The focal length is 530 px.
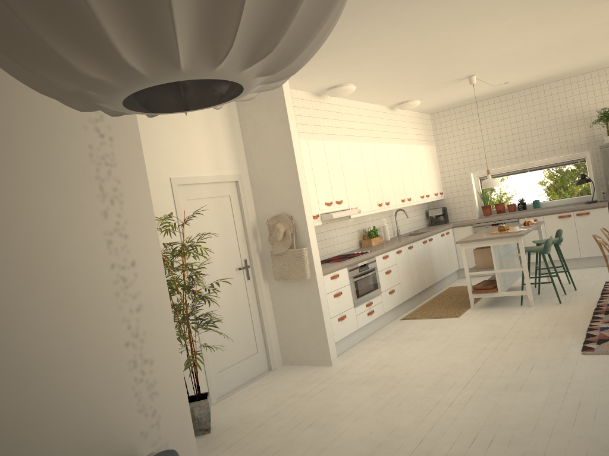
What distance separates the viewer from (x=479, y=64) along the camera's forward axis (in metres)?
6.19

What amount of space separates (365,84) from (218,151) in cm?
209

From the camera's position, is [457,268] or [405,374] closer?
[405,374]

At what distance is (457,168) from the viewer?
9.27 meters

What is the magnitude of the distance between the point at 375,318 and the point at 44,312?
189 inches

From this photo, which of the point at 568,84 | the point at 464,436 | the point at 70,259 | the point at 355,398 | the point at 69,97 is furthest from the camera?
the point at 568,84

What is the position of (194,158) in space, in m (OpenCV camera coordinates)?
(-1.01, -0.60, 4.88)

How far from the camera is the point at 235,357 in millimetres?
5003

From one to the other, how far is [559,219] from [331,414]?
5.61 meters

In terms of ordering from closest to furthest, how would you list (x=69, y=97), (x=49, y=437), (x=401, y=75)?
(x=69, y=97)
(x=49, y=437)
(x=401, y=75)

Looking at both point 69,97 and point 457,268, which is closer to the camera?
point 69,97

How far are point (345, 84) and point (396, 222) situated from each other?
9.42ft

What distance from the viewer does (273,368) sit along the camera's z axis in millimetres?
5371

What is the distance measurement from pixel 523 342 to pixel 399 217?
388 cm

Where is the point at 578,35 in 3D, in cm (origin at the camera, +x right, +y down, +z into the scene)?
(294, -203, 566)

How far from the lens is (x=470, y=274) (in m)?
6.47

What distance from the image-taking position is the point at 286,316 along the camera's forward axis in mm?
5422

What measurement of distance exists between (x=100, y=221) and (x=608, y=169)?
763 centimetres

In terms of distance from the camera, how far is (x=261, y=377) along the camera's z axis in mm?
5209

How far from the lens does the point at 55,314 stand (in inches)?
69.6

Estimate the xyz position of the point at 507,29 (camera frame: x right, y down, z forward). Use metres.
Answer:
(1.91, -1.84, 4.96)

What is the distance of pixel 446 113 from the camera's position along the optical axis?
925 centimetres

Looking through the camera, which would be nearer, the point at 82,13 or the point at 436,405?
the point at 82,13
